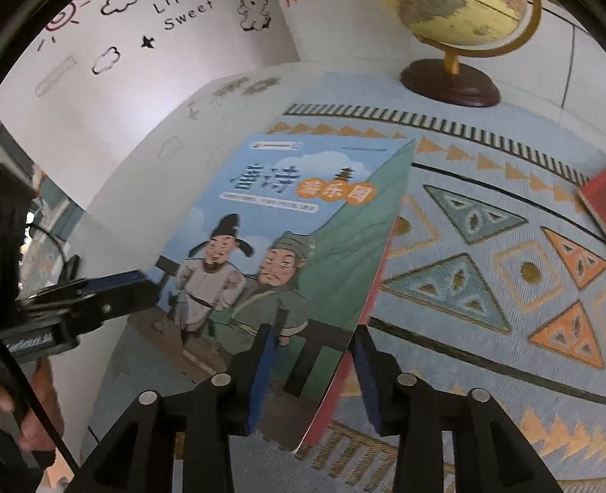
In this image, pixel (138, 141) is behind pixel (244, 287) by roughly 91.8 centimeters.
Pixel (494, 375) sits 9.0 centimeters from the camera.
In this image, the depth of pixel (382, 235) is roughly 14.2 centimeters.
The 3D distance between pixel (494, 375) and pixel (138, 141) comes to 154.0 centimeters.
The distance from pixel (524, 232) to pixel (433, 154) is 9.7 centimeters.
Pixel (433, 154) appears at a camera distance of 18.0 centimeters.
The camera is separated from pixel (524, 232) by 12.3 centimeters.
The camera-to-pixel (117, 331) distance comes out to 17.9 centimeters.
